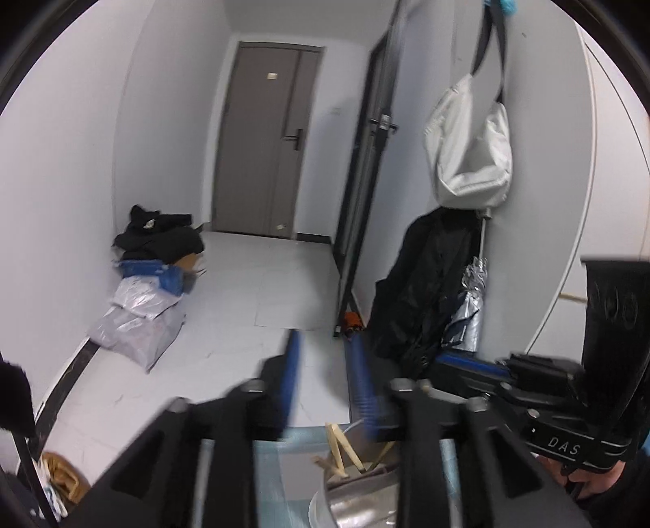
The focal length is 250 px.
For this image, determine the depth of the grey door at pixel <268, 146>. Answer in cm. 207.0 centimeters
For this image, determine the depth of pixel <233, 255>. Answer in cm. 189.8 centimeters
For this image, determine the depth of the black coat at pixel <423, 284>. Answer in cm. 46.8 centimeters
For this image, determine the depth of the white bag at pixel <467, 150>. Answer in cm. 39.9 centimeters
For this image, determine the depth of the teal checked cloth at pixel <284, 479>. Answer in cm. 24.2 centimeters
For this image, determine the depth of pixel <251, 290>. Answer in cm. 147.9 centimeters
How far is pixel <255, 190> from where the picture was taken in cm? 224.4 centimeters
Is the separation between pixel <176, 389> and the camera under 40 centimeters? no
